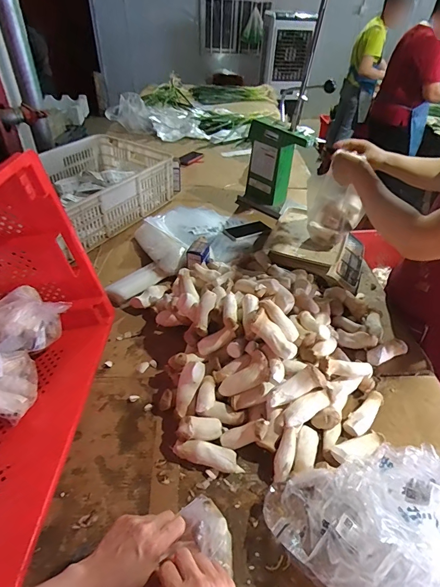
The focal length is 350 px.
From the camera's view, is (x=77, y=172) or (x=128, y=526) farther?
(x=77, y=172)

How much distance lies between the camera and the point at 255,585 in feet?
1.632

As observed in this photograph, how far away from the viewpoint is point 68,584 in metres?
0.386

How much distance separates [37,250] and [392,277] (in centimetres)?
89.8

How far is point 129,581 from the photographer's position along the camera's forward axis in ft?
1.304

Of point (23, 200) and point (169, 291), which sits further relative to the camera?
point (169, 291)

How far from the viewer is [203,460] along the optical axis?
611mm

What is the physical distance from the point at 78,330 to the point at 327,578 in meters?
0.660

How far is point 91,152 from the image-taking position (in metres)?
1.344

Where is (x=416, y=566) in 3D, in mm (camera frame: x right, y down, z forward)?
(239, 332, 427)

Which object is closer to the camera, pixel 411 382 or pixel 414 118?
pixel 411 382

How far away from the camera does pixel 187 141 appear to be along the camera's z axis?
1.870 m

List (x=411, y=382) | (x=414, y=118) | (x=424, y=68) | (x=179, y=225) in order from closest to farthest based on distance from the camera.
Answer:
(x=411, y=382)
(x=179, y=225)
(x=424, y=68)
(x=414, y=118)

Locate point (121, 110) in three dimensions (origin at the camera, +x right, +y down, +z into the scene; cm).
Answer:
(-50.8, -94.8, 181.5)

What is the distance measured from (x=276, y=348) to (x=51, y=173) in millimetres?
1040

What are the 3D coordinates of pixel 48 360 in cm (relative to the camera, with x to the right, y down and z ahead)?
(-37.3, 14.6, 76.4)

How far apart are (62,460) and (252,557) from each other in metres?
0.348

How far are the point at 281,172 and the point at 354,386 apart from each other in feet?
2.717

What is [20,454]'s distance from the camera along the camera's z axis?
2.026 ft

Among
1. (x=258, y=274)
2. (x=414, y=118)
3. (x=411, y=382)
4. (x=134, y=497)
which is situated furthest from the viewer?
(x=414, y=118)

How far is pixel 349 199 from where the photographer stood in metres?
0.951

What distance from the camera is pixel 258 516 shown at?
0.564 meters

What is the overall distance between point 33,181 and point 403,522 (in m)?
0.753
